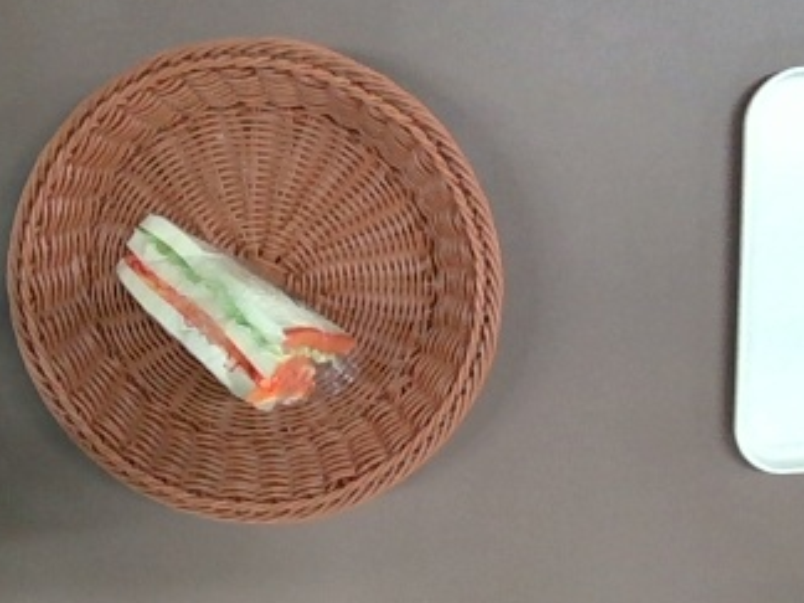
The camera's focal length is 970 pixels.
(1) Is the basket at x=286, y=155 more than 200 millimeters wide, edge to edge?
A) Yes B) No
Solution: A
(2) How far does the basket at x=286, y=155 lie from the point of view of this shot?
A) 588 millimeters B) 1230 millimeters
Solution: A
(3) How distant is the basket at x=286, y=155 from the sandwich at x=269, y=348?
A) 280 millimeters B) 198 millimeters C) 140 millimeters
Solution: C
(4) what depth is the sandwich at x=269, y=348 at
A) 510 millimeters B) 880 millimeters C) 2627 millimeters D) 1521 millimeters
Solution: A
